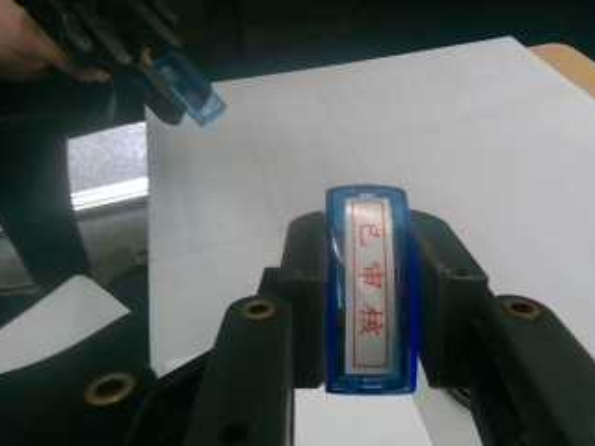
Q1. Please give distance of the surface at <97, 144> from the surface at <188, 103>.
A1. Roughly 1535 mm.

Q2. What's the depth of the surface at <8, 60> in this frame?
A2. Roughly 299 mm.

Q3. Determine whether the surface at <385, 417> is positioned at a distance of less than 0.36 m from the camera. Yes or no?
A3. Yes.

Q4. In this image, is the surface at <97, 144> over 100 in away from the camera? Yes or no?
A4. No.

